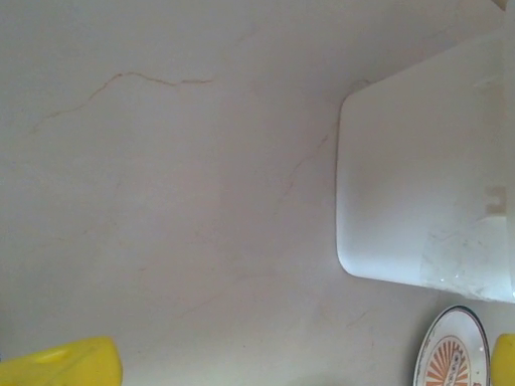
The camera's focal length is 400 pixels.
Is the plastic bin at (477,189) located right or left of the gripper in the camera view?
right
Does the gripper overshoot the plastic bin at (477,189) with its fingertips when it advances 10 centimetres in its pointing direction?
no
